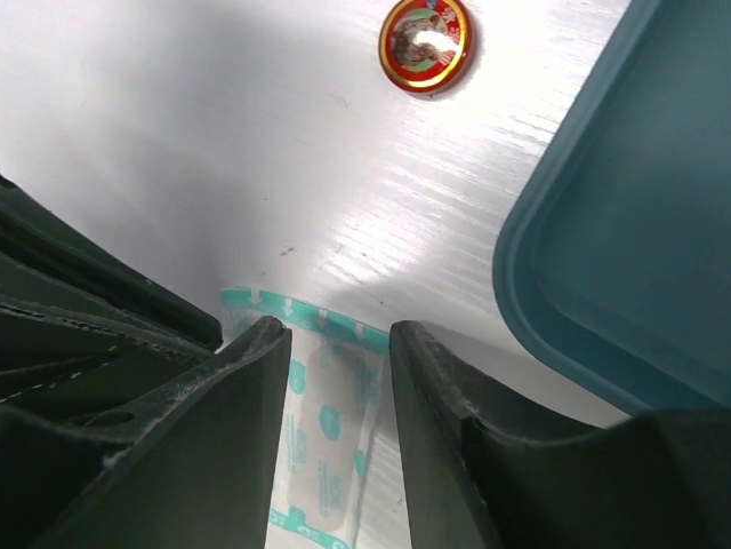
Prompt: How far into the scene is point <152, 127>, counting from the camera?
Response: 7 in

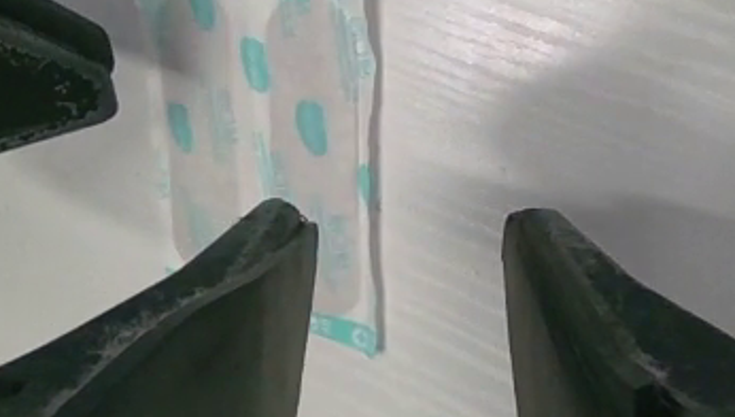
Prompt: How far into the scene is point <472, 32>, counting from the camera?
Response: 7 in

